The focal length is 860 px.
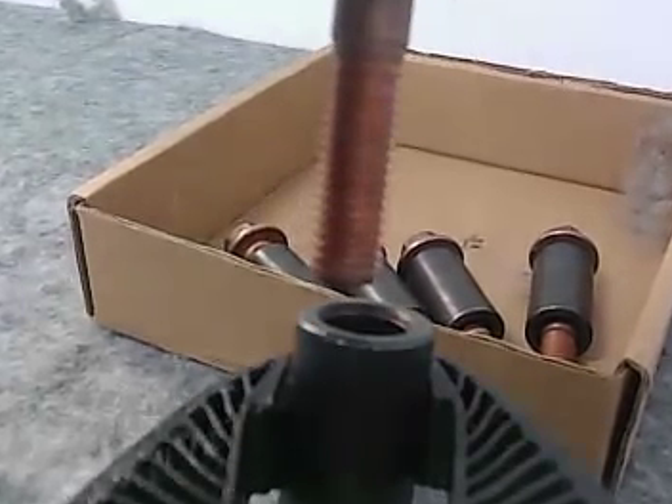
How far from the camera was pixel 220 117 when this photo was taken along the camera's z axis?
275 mm

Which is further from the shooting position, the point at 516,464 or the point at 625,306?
the point at 625,306

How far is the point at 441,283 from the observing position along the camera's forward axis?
0.740 ft

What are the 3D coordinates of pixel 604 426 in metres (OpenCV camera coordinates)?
(0.053, 0.035, 0.169)

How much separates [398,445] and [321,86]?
24.3 centimetres

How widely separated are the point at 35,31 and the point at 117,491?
44.3cm

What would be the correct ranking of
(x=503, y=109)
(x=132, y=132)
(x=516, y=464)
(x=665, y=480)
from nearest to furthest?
(x=516, y=464) < (x=665, y=480) < (x=503, y=109) < (x=132, y=132)

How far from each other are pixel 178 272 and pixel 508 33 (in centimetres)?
25.9

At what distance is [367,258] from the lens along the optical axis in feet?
0.314

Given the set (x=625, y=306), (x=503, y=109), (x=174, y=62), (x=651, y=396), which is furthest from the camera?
(x=174, y=62)

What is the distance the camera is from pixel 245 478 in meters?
0.101

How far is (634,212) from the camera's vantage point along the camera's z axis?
0.278 m

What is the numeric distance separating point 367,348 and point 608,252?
18.3 centimetres

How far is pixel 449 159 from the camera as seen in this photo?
32.5cm

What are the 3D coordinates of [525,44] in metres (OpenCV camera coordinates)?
(0.093, -0.102, 0.413)

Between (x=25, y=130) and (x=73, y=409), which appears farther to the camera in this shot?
(x=25, y=130)

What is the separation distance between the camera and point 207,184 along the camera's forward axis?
27.4cm

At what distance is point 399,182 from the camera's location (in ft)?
1.033

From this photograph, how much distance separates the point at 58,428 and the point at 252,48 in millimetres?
295

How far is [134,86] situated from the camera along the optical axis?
0.412 m

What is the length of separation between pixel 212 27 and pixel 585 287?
1.053ft

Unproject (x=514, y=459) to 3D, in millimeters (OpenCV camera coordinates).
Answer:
(20, 23, 96)

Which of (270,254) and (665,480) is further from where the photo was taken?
(270,254)
